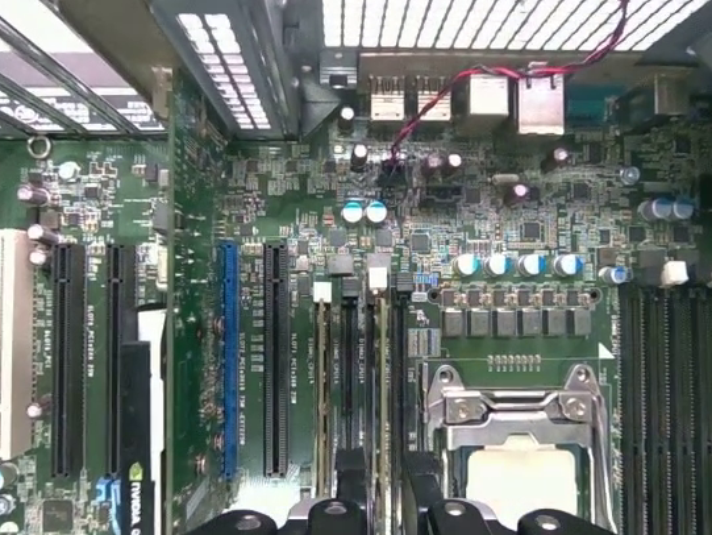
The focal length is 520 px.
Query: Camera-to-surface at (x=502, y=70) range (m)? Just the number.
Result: 0.183
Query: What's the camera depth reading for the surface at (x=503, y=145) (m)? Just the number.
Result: 0.209
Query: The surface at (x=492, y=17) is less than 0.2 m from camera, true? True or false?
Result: true
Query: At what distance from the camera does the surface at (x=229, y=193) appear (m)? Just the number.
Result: 0.212
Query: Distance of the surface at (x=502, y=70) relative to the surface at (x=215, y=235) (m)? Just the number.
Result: 0.116
